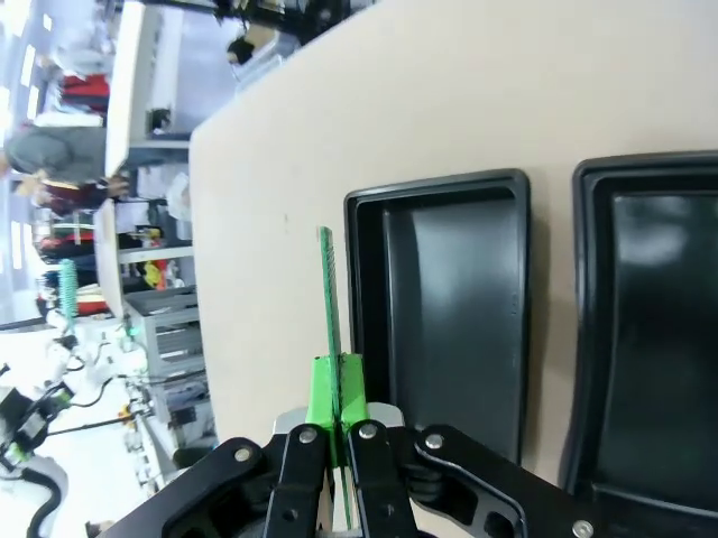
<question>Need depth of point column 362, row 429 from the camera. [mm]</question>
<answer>104 millimetres</answer>
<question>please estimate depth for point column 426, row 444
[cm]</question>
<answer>10 centimetres</answer>
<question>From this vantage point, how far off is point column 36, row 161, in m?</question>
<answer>1.53 metres</answer>
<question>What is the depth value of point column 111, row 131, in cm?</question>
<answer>148 centimetres</answer>
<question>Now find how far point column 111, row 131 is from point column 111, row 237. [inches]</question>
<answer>20 inches</answer>
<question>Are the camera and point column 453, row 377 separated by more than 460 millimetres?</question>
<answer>No</answer>
